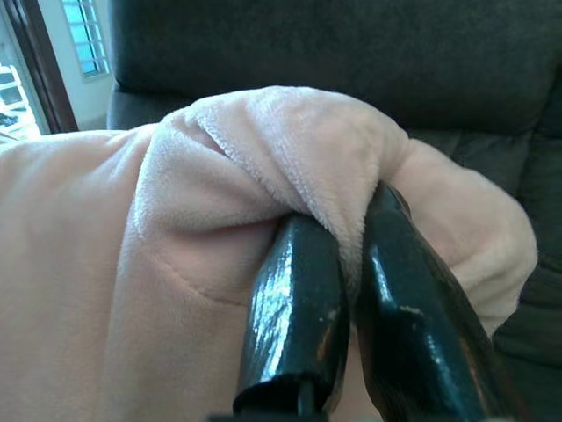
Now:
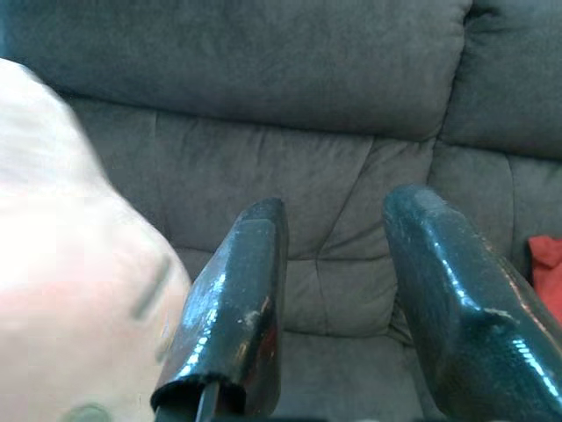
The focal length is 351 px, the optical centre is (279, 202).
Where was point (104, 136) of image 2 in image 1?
hidden
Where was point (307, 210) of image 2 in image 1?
hidden
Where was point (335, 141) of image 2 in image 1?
[422, 135]
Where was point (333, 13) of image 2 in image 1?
[423, 5]
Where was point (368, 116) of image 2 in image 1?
[457, 109]
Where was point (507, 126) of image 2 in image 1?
out of view
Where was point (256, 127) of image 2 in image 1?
hidden
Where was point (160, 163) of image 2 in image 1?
hidden
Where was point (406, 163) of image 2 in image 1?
[498, 157]
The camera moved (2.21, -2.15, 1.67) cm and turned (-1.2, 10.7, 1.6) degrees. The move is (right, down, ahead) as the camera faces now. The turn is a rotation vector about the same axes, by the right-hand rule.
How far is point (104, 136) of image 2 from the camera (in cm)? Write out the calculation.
Match in image 1: hidden, so can't triangulate
Estimated depth ≈ 47.2 cm
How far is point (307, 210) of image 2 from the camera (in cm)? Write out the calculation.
Match in image 1: hidden, so can't triangulate
Estimated depth ≈ 49.3 cm
